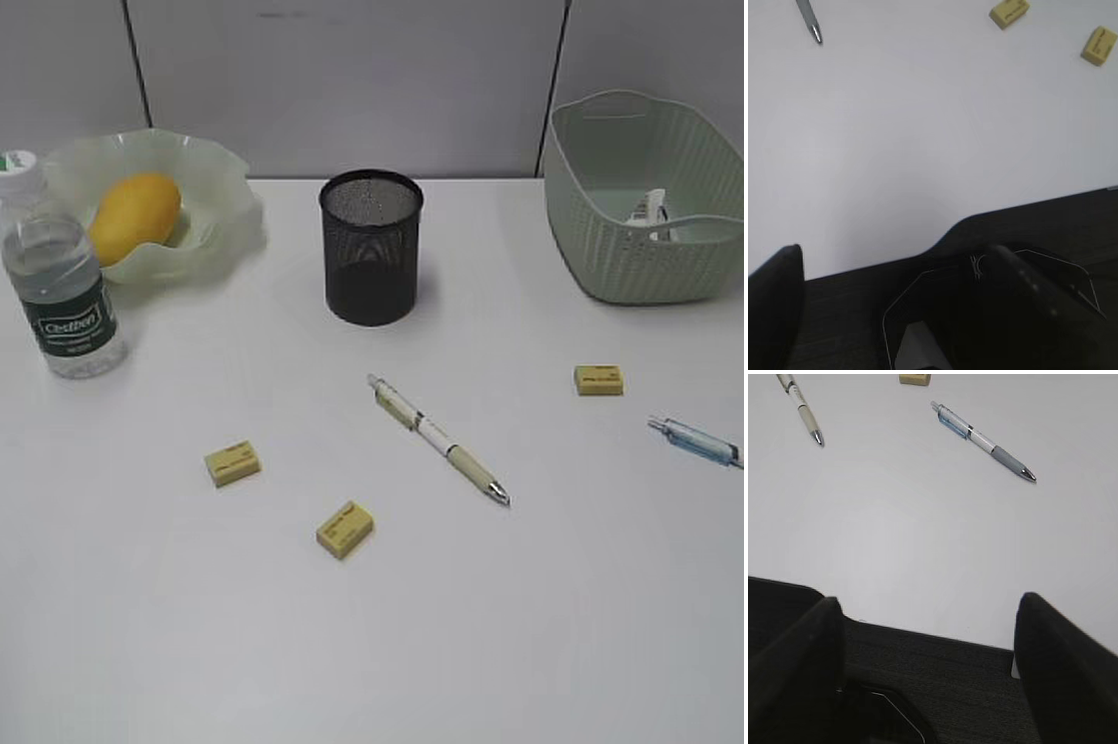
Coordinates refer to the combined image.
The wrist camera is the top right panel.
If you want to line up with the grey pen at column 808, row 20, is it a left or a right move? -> left
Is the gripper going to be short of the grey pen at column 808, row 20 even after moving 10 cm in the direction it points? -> yep
